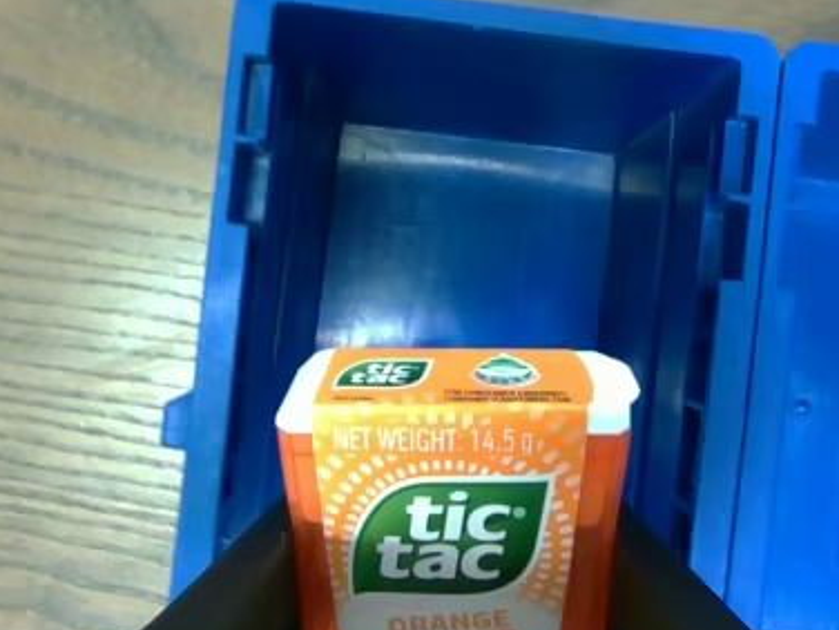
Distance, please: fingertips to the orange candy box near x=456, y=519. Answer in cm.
2.3 centimeters from the fingertips.

